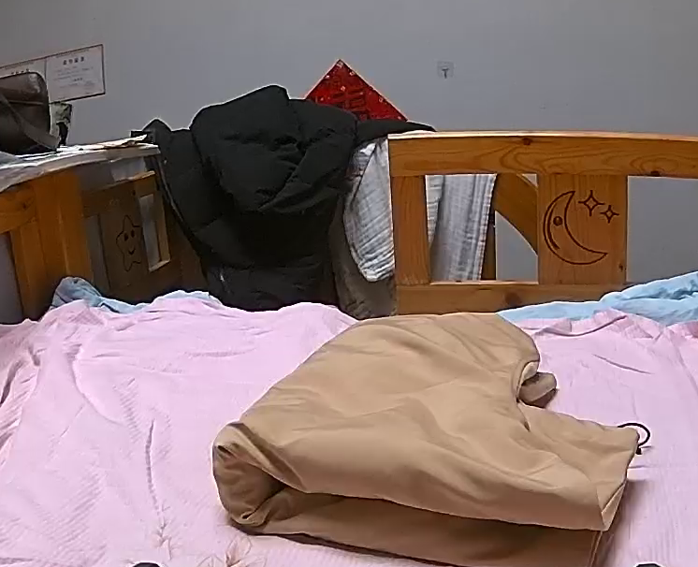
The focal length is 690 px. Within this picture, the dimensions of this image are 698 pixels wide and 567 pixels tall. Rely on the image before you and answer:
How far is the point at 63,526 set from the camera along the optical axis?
46.5 cm

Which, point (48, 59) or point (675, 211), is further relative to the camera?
point (48, 59)

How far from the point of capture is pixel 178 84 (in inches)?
102.40

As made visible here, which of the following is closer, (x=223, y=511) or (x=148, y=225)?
(x=223, y=511)

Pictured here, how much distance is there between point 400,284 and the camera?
0.929 metres

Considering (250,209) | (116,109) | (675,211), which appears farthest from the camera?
(116,109)

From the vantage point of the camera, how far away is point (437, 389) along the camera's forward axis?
539 millimetres

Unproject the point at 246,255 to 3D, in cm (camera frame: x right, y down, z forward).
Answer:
(-18.1, -5.1, 123.8)

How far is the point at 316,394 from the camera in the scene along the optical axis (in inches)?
22.20

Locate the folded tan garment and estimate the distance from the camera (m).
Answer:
(427,466), 0.417 m

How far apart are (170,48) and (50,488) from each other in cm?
236.8

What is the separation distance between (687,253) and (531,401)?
1.948m

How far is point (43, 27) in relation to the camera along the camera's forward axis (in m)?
2.657

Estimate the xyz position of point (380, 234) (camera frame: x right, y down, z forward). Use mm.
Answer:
(57, -90, 1283)

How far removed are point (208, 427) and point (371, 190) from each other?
0.740 metres

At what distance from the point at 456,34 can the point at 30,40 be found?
5.815ft

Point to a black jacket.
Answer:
(268, 195)

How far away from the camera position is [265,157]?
1192mm

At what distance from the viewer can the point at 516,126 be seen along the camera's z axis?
2351 mm
